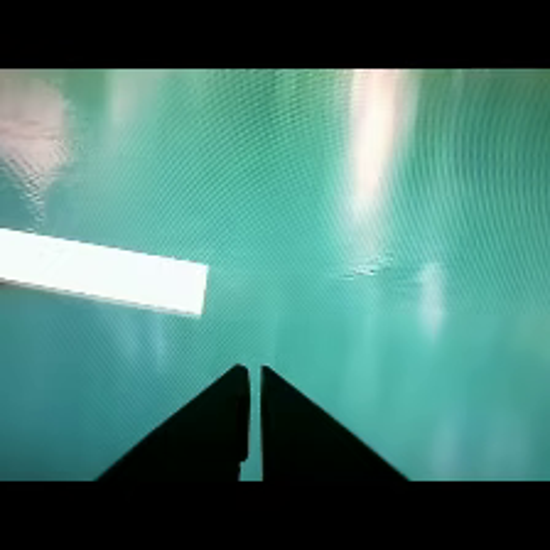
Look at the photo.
- How much distance separates the camera from the spot at pixel x=398, y=178? (Unit: centimeters)
= 34.2
- What's the range from the camera to the spot at pixel x=185, y=229? (Unit: centimeters)
= 36.0
- Give the depth of the spot at pixel x=531, y=197 relative to the camera. (Unit: centimeters)
= 33.4
- please estimate depth for the spot at pixel x=401, y=263
(Unit: centimeters)
= 34.8
- please estimate depth for the spot at pixel x=438, y=244
(Unit: centimeters)
= 34.4
